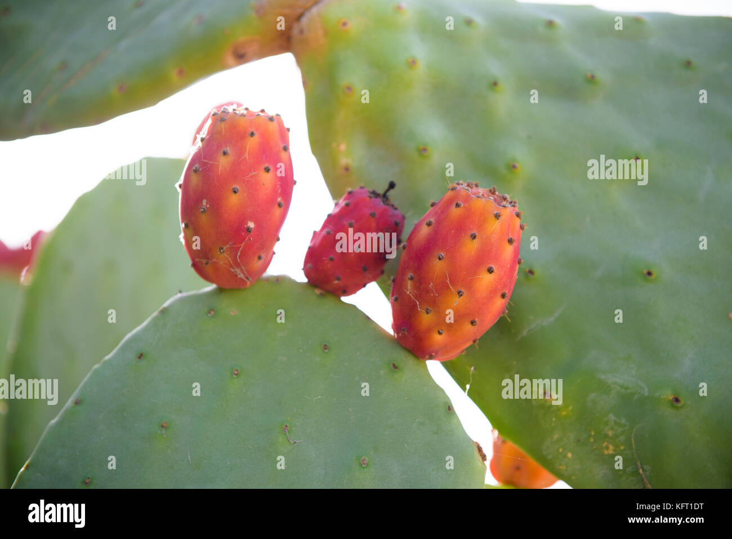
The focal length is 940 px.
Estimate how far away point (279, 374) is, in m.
0.388
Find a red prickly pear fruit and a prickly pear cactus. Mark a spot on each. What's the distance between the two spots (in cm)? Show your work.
Red prickly pear fruit: pixel (236, 196), depth: about 38.1 cm
Prickly pear cactus: pixel (256, 402), depth: about 38.0 cm
Difference across the image: about 8.3 cm
Depth difference = 38.1 - 38.0 = 0.1 cm
Total distance = sqrt(difference across the image^2 + depth difference^2) = sqrt(8.3^2 + 0.1^2) = 8.3 cm
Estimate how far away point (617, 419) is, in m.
0.404
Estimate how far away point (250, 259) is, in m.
0.395
